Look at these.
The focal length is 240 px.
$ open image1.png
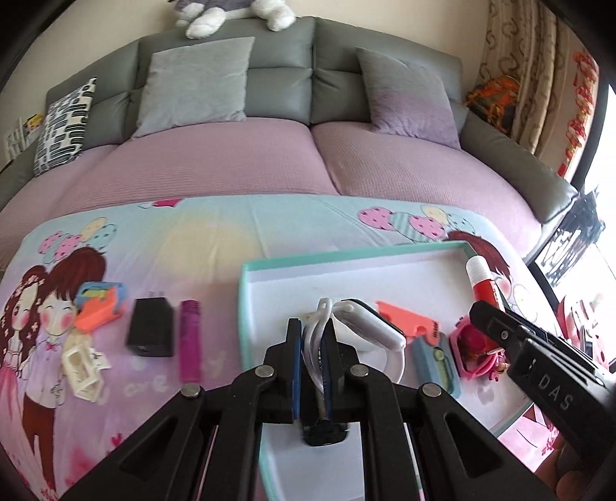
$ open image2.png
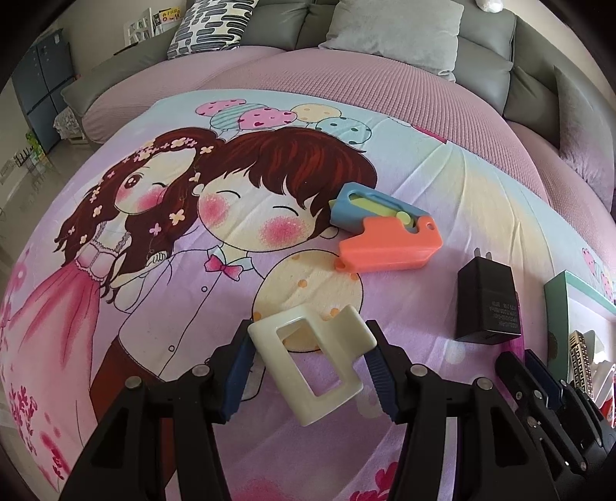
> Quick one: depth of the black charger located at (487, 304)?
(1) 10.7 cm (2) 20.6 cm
(1) 10.7 cm
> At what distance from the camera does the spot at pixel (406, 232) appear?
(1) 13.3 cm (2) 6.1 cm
(1) 13.3 cm
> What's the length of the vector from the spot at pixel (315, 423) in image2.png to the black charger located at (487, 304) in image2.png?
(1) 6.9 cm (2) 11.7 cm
(2) 11.7 cm
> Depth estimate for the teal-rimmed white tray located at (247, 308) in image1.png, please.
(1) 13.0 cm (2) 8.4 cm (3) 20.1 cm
(3) 20.1 cm
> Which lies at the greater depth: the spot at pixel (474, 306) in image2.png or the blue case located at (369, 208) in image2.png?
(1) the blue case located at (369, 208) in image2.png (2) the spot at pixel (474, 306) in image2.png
(1) the blue case located at (369, 208) in image2.png
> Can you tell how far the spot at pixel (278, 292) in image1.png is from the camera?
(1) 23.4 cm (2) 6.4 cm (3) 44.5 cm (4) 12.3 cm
(1) 23.4 cm
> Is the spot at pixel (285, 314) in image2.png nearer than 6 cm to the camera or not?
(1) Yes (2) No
(2) No
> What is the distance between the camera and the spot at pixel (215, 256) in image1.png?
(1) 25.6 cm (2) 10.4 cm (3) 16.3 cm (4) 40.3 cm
(1) 25.6 cm
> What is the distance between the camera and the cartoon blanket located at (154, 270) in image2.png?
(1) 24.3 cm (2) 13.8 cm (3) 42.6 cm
(2) 13.8 cm
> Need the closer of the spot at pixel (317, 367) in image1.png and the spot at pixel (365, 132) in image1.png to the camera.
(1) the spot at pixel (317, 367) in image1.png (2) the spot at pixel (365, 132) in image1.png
(1) the spot at pixel (317, 367) in image1.png
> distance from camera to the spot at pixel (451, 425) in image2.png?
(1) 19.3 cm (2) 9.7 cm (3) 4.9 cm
(2) 9.7 cm
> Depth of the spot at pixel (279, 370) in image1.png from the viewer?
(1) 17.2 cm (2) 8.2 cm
(2) 8.2 cm
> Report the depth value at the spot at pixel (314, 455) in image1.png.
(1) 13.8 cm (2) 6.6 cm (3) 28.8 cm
(1) 13.8 cm
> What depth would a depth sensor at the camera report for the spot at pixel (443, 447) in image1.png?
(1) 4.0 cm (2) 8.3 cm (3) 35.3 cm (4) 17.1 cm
(1) 4.0 cm
